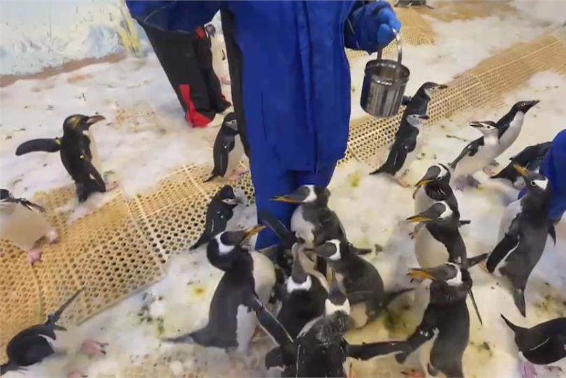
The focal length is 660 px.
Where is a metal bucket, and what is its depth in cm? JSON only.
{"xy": [384, 84], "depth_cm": 255.4}
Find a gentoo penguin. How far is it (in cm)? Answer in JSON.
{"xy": [523, 235], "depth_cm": 301.9}
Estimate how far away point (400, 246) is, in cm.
343.9
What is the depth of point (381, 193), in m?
3.792
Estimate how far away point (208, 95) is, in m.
4.245
